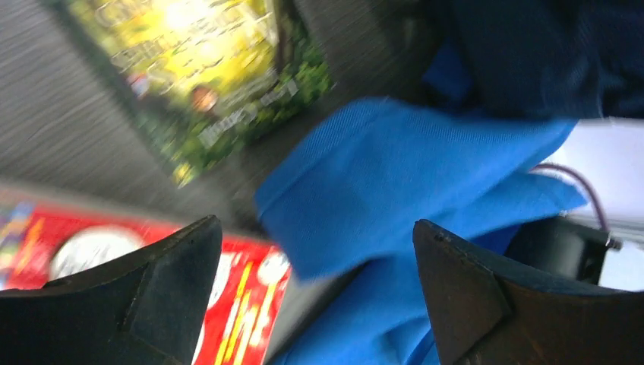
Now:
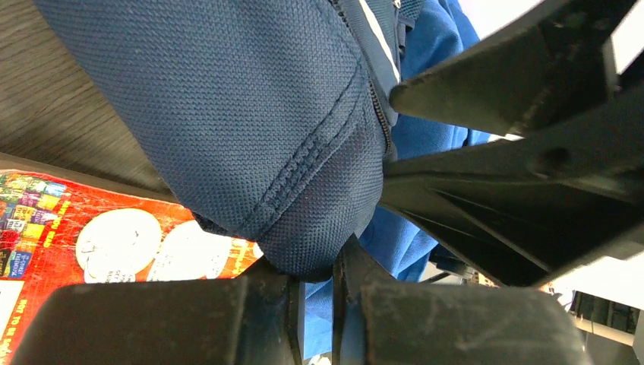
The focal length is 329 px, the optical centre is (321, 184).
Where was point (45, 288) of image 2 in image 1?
hidden
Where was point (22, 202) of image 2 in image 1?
out of view
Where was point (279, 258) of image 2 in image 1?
on the gripper
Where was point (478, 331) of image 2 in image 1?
on the gripper
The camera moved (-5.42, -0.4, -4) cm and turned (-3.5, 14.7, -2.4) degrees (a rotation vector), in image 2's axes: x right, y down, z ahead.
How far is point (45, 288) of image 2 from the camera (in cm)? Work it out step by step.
Match in image 1: hidden, so can't triangulate
Depth ≈ 16.6 cm
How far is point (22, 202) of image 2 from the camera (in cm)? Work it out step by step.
Match in image 1: out of view, so can't triangulate
Depth ≈ 15.0 cm
